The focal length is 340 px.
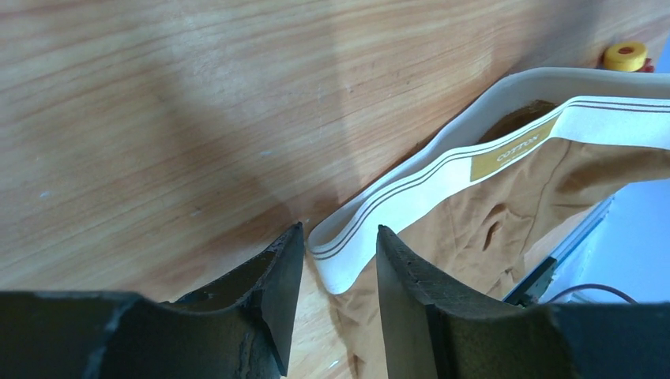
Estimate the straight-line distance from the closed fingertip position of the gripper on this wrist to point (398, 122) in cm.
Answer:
6.0

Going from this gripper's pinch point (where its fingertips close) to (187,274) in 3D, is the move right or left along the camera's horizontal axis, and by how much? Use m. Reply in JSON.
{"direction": "left", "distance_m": 0.056}

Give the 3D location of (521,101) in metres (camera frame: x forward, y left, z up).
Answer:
(0.206, -0.109, 0.056)

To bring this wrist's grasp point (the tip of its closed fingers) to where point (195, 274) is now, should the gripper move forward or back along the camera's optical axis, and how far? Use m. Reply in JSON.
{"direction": "back", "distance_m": 0.021}

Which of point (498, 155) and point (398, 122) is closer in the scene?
point (398, 122)

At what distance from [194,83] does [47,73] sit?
3.4 centimetres

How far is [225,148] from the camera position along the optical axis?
11.6 cm

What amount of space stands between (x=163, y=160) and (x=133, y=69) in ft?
0.090

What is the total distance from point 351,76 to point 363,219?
6.6 cm

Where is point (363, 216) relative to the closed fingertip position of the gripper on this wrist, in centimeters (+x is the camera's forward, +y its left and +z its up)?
(1.4, -1.2, 0.6)

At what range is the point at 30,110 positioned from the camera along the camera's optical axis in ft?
0.268

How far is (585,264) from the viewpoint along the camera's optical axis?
65.7 centimetres

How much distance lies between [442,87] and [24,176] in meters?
0.165

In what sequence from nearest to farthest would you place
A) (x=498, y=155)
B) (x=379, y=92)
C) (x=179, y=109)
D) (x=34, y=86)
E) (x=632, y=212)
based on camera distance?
(x=34, y=86)
(x=179, y=109)
(x=379, y=92)
(x=498, y=155)
(x=632, y=212)

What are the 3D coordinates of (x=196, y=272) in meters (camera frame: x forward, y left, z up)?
(0.129, 0.055, -0.030)

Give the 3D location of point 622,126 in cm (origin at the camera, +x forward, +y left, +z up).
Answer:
(18.4, -15.4, 3.6)

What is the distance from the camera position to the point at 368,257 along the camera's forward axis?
0.174 meters

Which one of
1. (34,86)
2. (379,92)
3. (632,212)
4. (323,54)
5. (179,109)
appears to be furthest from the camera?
(632,212)

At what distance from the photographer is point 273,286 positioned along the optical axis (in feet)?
0.282

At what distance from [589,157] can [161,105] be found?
259mm

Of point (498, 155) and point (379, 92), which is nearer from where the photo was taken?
point (379, 92)

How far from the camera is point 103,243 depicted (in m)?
0.104

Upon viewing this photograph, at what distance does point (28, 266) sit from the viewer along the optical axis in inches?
3.72

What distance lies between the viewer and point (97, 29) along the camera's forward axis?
83 millimetres

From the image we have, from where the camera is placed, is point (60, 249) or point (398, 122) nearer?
point (60, 249)

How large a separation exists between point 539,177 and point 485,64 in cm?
11.0

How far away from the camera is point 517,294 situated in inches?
16.50
